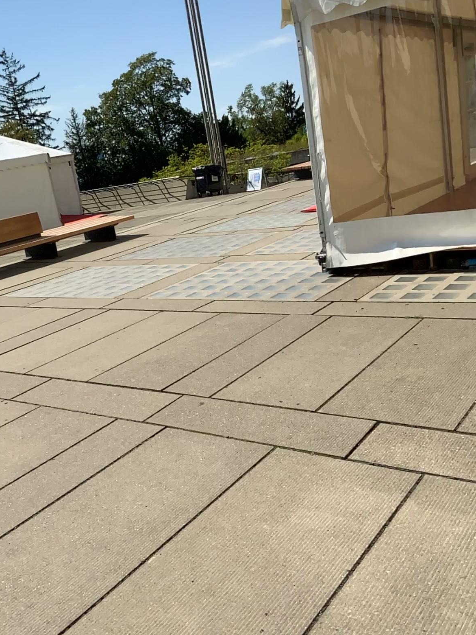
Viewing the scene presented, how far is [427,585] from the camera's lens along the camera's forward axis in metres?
2.15

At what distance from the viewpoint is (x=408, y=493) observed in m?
2.70

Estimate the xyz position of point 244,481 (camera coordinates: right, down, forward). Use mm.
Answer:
(29, 757, 2989)

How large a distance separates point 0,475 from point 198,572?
1.51m

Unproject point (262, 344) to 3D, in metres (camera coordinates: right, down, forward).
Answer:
(0.18, 0.20, 4.85)

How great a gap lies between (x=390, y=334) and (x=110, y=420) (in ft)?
6.72

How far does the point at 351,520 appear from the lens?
2.57 m

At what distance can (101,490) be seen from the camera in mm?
3088

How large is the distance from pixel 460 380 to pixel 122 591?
2.27 metres

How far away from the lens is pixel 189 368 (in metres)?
4.61

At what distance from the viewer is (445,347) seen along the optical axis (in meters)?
4.25

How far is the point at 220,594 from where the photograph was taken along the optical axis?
2.25 meters

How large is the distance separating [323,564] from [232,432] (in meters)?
1.24

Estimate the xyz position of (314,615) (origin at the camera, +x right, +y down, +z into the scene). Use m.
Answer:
(0.25, 0.96, 2.09)

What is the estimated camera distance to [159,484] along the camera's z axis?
3.07 m

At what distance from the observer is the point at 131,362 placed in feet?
16.2
